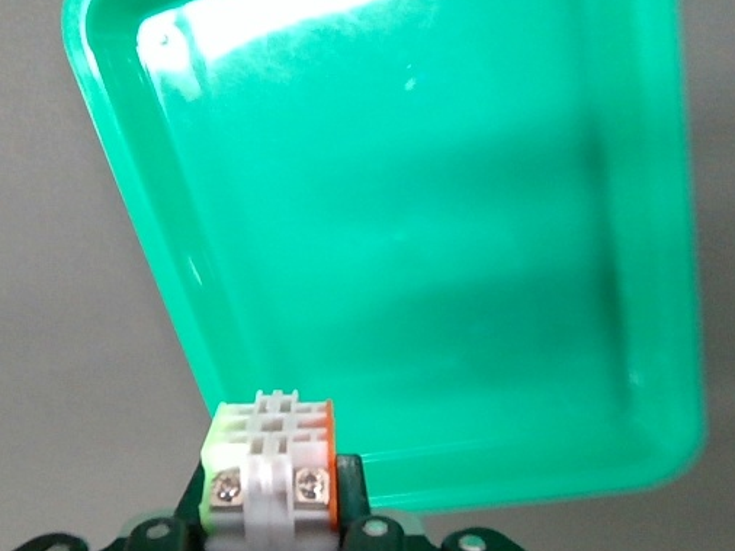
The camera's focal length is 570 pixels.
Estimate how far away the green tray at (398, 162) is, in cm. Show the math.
Physical size ≈ 26.5 cm
Edges: (138, 235), (689, 204)
Size in the image = √((689 - 138)² + (235 - 204)²) = 552 px
Distance = focal length · physical size / size in the image = 570 · 26.5 / 552 = 27.4 cm
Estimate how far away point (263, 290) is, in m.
0.328
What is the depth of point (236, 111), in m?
0.293
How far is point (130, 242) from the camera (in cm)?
33.2
